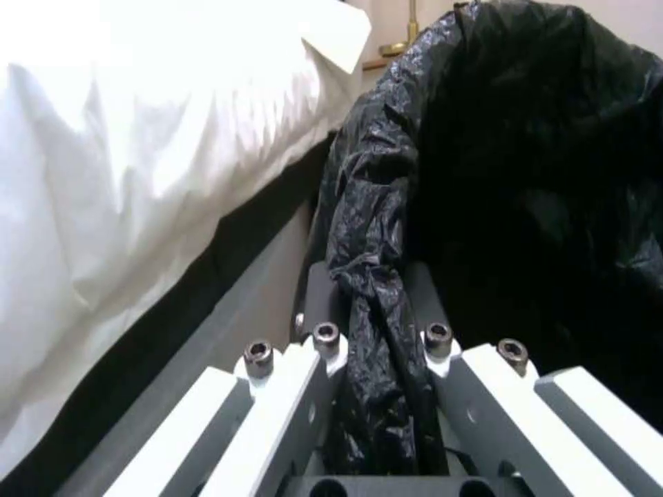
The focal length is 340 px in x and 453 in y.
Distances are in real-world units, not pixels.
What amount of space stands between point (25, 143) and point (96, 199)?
0.193 ft

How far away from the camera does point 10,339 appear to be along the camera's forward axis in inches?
9.24

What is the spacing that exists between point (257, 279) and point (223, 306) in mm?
107

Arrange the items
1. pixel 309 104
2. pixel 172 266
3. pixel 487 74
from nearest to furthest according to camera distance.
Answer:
pixel 487 74 < pixel 172 266 < pixel 309 104

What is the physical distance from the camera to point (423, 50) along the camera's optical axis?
127mm

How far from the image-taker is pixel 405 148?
11.4cm

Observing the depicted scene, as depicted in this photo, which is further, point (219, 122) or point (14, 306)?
point (219, 122)

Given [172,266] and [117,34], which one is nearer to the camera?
[117,34]

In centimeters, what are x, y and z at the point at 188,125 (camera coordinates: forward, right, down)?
(41.3, -17.8, -11.7)

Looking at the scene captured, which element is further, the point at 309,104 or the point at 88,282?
the point at 309,104

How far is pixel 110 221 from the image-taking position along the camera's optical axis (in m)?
0.31

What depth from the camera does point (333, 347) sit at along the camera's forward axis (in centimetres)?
9.4

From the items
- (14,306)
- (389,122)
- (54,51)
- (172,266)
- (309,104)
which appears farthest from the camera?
(309,104)

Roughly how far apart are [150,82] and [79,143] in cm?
11.1

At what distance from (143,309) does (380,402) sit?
0.37 metres

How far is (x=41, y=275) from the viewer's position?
256mm

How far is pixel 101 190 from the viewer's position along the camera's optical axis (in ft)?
1.00

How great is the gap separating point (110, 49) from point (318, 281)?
1.145 feet

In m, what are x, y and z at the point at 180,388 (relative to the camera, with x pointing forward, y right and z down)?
(0.449, -0.205, 0.137)

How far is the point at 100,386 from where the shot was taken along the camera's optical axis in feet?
1.17

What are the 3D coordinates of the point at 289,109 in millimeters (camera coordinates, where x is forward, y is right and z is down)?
(684, -90, -218)

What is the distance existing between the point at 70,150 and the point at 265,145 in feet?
1.07

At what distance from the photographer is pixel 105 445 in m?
0.37
